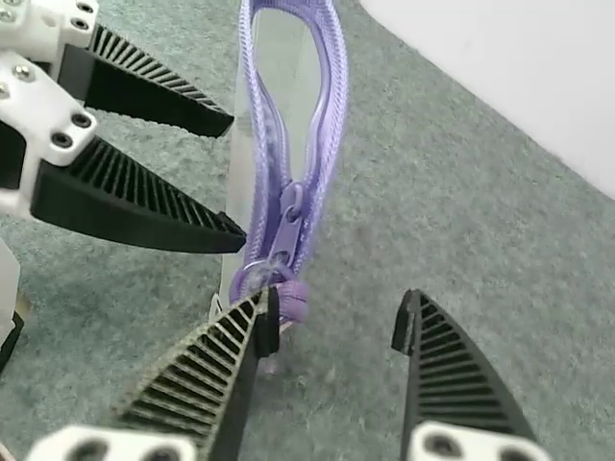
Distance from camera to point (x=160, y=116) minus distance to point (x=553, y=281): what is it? -0.231 m
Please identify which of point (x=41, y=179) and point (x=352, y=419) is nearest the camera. point (x=41, y=179)
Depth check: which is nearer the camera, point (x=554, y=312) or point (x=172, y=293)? point (x=172, y=293)
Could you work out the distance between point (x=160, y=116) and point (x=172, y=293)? 0.171 m
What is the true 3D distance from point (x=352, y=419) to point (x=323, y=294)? 0.093 m
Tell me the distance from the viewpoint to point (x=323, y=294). 0.344 m
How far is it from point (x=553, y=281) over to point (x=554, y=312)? 0.033 m
